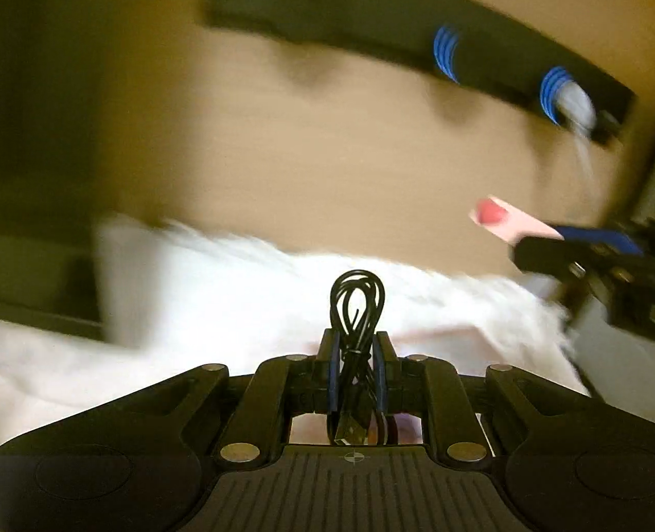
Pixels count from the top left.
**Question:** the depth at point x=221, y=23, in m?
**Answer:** That's 0.272 m.

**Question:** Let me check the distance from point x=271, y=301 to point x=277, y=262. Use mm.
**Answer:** Around 38 mm.

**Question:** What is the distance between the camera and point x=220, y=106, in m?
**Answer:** Close to 0.316 m.

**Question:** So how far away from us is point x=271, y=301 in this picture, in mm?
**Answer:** I'd say 356 mm.

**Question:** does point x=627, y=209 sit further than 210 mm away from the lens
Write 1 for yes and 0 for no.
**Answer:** 1

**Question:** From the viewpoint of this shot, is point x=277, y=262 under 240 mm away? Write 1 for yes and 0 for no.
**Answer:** 0

